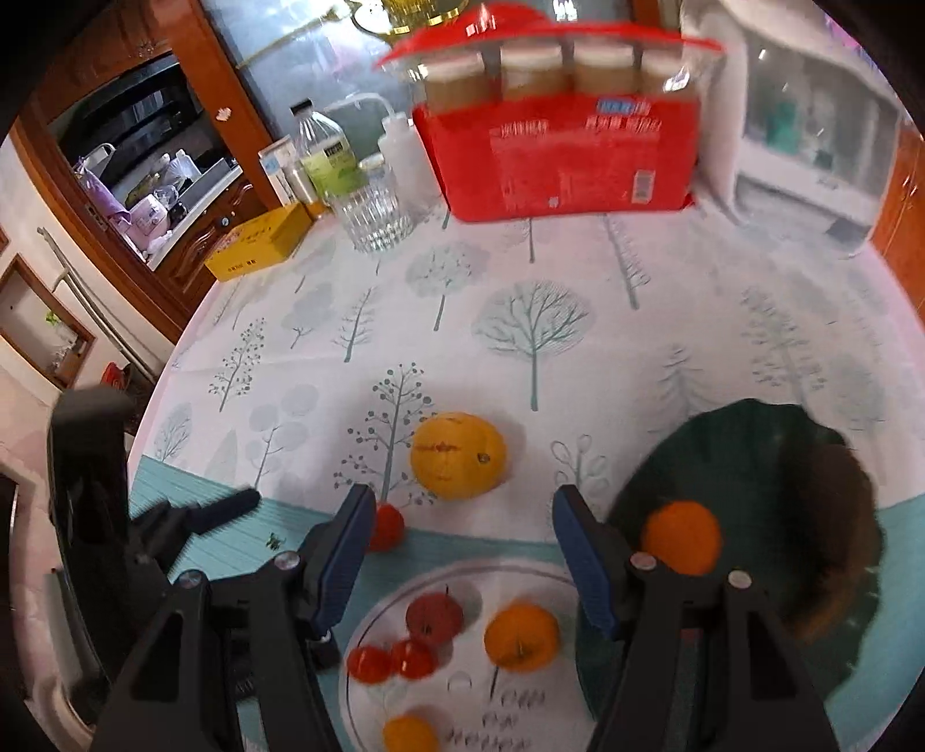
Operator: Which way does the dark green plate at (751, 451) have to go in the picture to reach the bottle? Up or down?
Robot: up
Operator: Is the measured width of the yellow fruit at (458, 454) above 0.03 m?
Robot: yes
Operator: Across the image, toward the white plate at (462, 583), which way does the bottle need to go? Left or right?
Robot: right
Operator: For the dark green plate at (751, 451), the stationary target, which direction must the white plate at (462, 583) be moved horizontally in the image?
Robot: right
